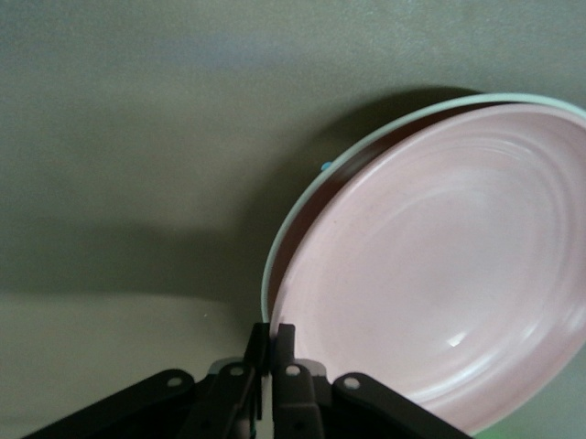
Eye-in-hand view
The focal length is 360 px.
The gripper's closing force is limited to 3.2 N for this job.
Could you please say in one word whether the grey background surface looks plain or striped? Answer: Plain
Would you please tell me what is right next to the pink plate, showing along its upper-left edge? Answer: A dish with a pale green rim is right next to the pink plate.
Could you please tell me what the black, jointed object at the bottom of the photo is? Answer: It is a robot gripper.
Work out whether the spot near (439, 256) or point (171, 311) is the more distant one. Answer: point (171, 311)
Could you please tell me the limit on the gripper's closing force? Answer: 3.2 N
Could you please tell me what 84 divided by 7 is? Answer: It is 12
